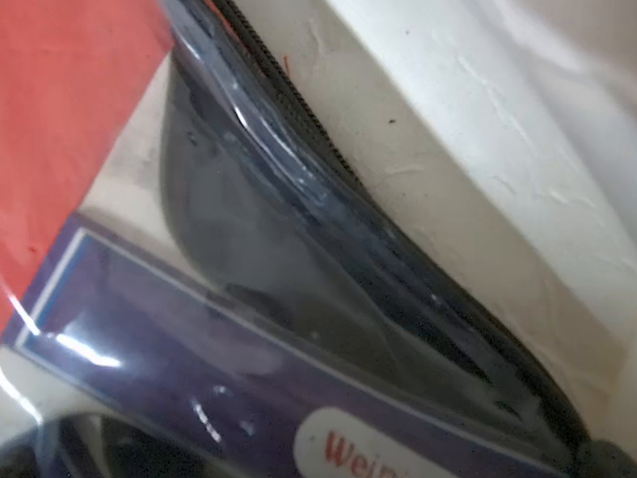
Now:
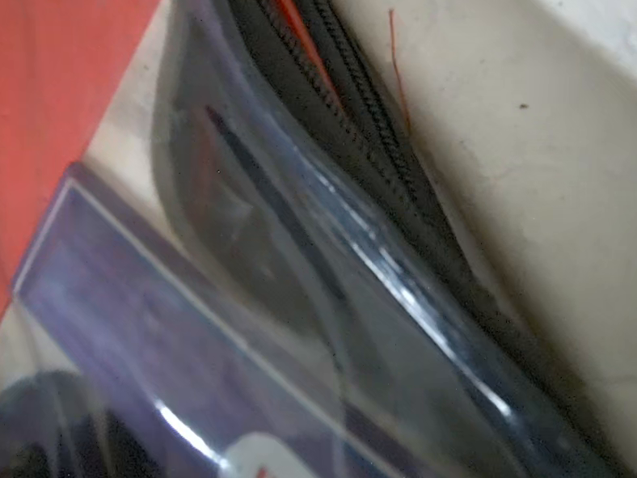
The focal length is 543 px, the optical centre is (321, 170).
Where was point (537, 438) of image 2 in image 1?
moved
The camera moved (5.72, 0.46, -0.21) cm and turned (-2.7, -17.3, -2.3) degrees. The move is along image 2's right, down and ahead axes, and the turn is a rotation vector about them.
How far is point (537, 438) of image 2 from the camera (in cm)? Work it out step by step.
In image 1: it moved, so can't triangulate
Depth by eye ≈ 8.2 cm
